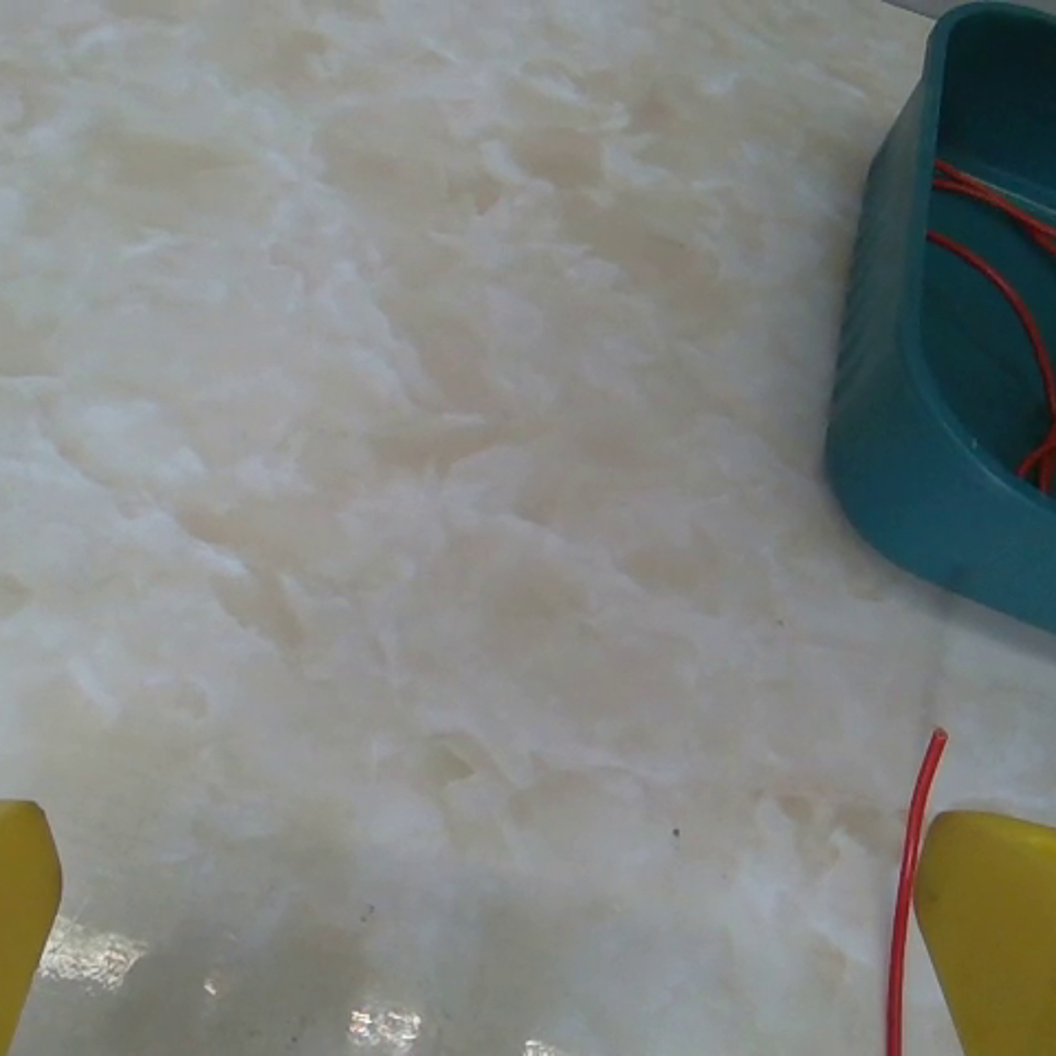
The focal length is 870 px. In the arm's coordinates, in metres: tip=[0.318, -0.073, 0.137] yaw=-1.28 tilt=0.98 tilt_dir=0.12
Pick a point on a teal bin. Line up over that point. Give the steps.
Teal bin: at (1046, 108)
Spot straight below the gripper: (358, 937)
Gap right in the image ≈ 0.254 m
Gap up in the image ≈ 0.310 m
Image right, in the arm's axes = (cos(yaw), sin(yaw)) = (cos(-1.28), sin(-1.28)) = (0.287, -0.958)
Image up, in the arm's axes = (-sin(yaw), cos(yaw)) = (0.958, 0.287)
Move = gap right × image right + gap up × image up = 0.254 × (0.287, -0.958) + 0.310 × (0.958, 0.287) = (0.370, -0.154) m
Target = tip + move = (0.318, -0.073) + (0.370, -0.154) = (0.688, -0.227) m
Distance to move = √(0.370² + (-0.154)²) = 0.401 m
Lined up before moving (within 0.02 m)? 0.401 ≥ 0.02, so no
